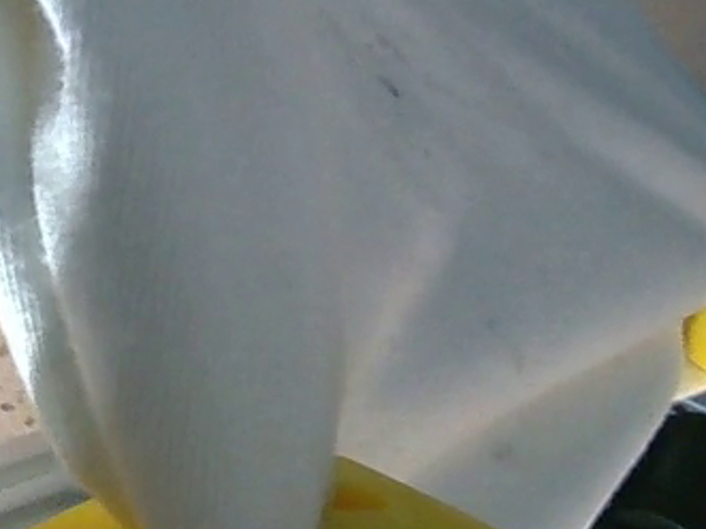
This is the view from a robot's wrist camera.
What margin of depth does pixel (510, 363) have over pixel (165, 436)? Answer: Approx. 4.4 inches
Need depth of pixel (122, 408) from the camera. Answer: Approx. 3.1 inches
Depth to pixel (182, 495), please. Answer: Approx. 3.0 inches
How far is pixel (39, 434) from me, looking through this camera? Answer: Approx. 8.5 inches
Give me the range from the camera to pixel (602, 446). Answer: Approx. 8.3 inches
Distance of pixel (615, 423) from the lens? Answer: Approx. 8.4 inches
